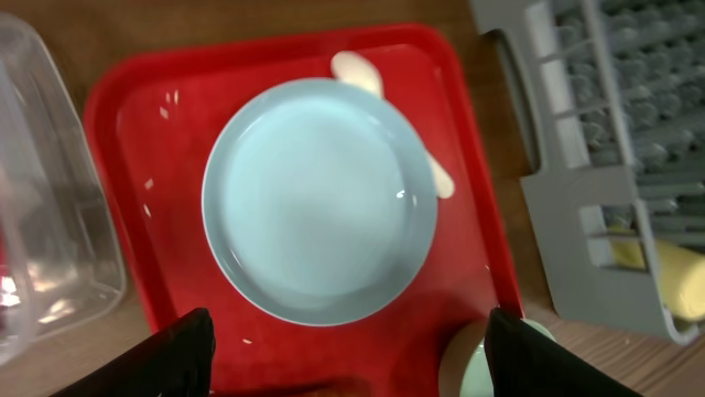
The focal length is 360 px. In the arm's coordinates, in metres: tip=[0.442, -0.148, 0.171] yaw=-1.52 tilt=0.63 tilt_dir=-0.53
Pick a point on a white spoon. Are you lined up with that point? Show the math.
White spoon: at (356, 72)
Spot straight below the gripper: (261, 259)
Gap right in the picture ≈ 0.073 m
Gap up in the picture ≈ 0.150 m
Picture right, in the arm's axes = (cos(yaw), sin(yaw)) = (cos(-1.52), sin(-1.52)) = (0.051, -0.999)
Picture up, in the arm's axes = (-sin(yaw), cos(yaw)) = (0.999, 0.051)
Move = gap right × picture right + gap up × picture up = 0.073 × (0.051, -0.999) + 0.150 × (0.999, 0.051) = (0.154, -0.065) m
Target = tip + move = (0.442, -0.148) + (0.154, -0.065) = (0.596, -0.213) m
Distance to move = √(0.154² + (-0.065)²) = 0.167 m
Lined up (within 0.02 m)? 0.167 ≥ 0.02, so no
